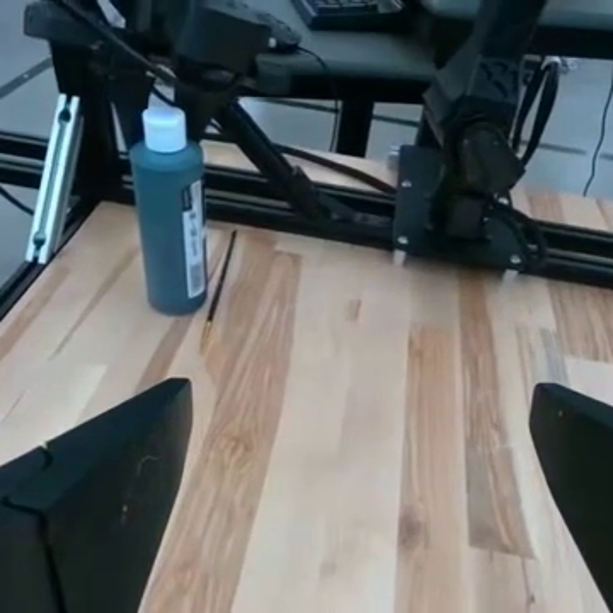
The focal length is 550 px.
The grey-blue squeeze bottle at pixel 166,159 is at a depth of 37.1 cm.
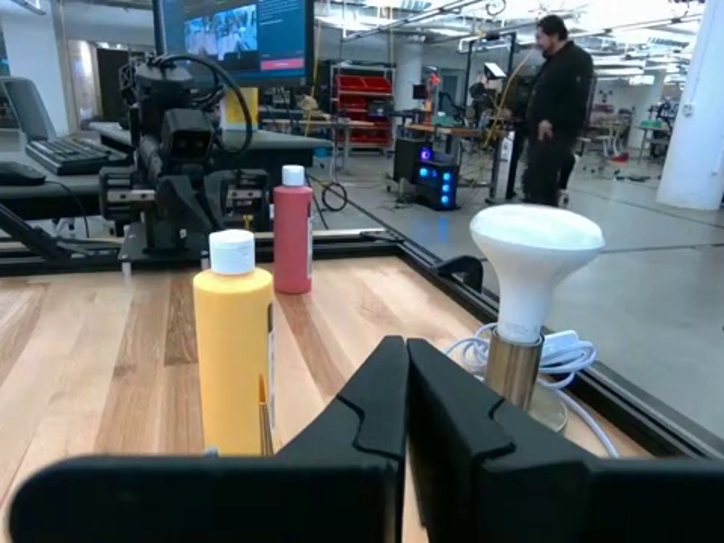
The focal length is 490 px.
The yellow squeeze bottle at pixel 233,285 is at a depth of 29.6 cm.
